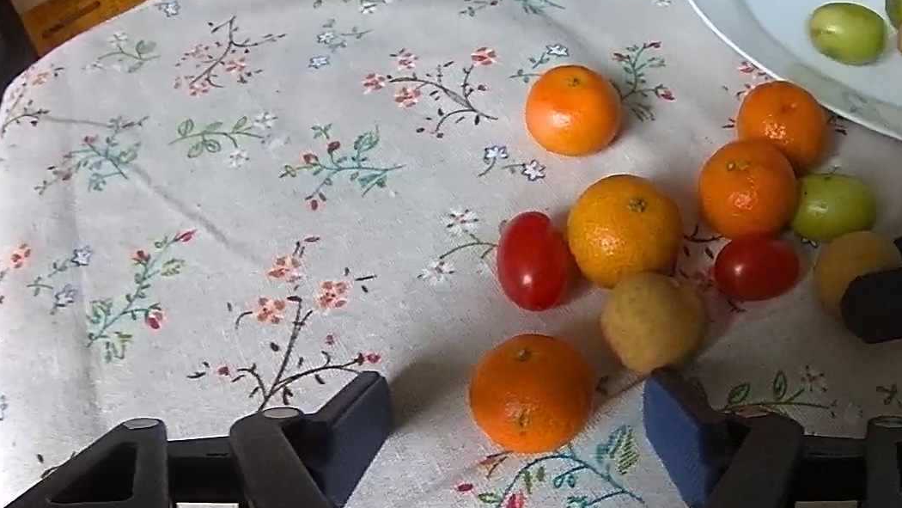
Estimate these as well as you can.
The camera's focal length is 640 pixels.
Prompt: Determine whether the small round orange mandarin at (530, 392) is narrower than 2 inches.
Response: Yes

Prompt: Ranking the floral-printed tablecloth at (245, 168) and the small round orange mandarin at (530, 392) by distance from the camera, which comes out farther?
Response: floral-printed tablecloth

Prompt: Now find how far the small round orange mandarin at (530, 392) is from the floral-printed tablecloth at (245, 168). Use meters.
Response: 0.142

